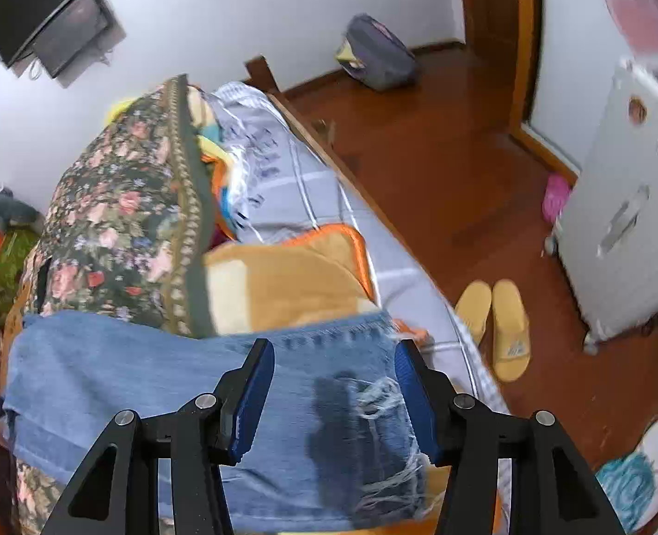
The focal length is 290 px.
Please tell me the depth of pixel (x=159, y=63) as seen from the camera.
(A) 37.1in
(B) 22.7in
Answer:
A
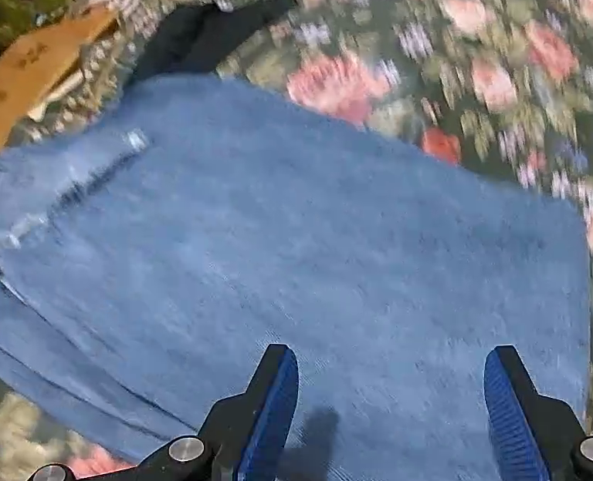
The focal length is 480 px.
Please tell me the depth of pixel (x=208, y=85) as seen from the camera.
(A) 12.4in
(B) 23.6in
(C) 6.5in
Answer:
A
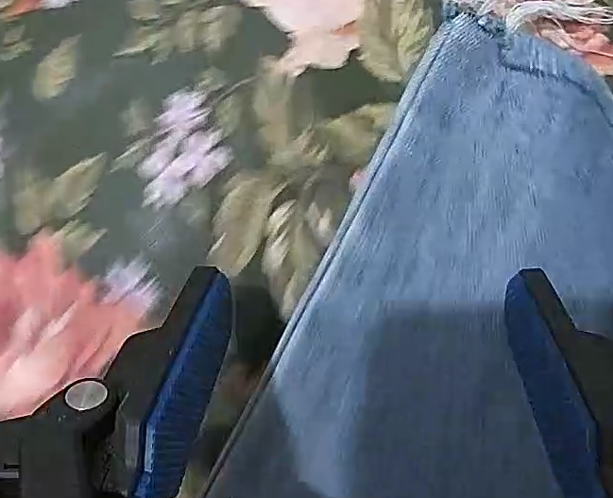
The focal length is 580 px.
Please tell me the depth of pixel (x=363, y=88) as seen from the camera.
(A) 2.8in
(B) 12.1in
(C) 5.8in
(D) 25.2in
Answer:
C
